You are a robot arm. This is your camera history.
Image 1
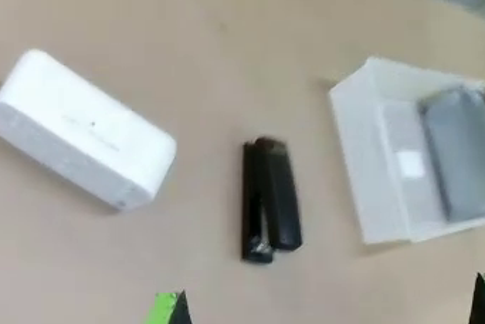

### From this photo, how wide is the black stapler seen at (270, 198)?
Approx. 2.1 inches

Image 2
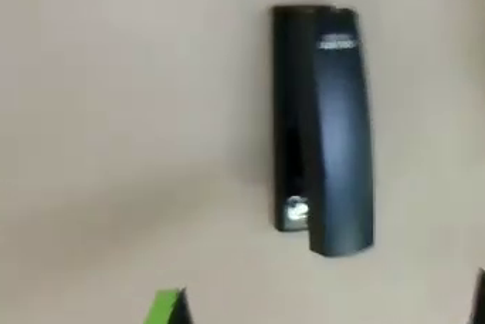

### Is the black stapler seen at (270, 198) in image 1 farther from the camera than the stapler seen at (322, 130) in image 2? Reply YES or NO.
YES

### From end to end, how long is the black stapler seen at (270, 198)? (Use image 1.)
Approx. 4.7 inches

